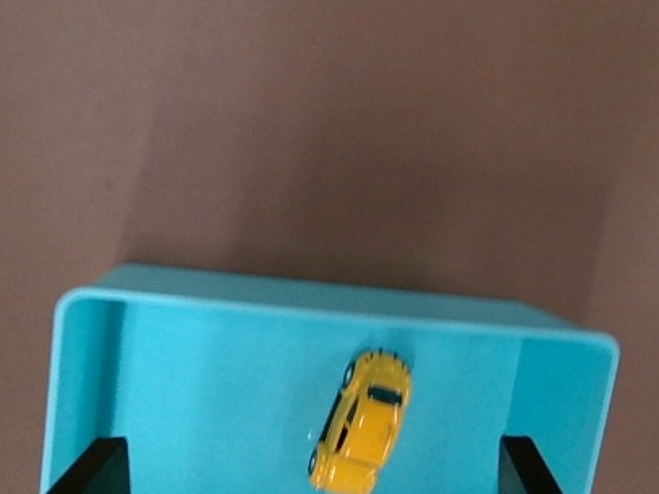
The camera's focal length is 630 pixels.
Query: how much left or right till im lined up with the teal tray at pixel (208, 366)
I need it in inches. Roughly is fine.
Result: Close to 3 inches left.
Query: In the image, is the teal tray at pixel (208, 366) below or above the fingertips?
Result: In the image, the teal tray at pixel (208, 366) is above the fingertips.
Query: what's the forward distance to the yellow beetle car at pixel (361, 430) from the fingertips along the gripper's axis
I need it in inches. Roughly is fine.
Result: About 9 inches along the axis.
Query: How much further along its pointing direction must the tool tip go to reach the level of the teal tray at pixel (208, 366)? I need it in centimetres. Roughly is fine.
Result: 25 centimetres from the fingertips.
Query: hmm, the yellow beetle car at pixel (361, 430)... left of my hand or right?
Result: My answer: right.
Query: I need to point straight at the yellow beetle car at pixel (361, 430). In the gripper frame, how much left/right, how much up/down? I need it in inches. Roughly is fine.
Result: The gripper should go 1 inch right and 4 inches down.
